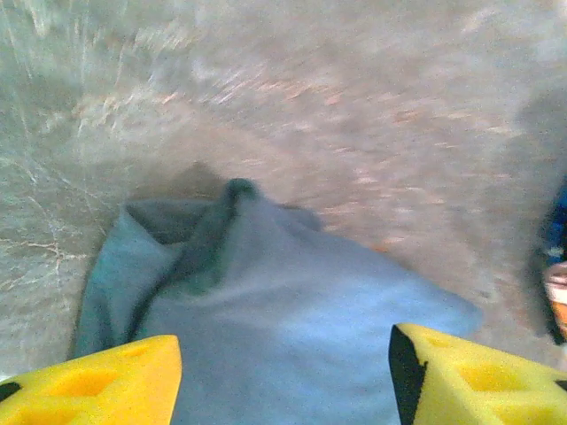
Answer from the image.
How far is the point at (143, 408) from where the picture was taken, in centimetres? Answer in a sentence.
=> Seen from the camera, the point at (143, 408) lies at a depth of 7.2 cm.
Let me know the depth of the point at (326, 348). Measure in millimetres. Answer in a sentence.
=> Along the camera's viewing axis, the point at (326, 348) is 198 mm out.
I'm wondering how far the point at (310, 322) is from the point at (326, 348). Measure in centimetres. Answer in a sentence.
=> The vector from the point at (326, 348) to the point at (310, 322) has a length of 2.3 cm.
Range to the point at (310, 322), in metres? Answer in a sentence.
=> The estimated depth of the point at (310, 322) from the camera is 0.187 m.
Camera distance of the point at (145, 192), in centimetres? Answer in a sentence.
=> In this image, the depth of the point at (145, 192) is roughly 14.2 cm.
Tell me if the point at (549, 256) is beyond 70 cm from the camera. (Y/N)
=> N
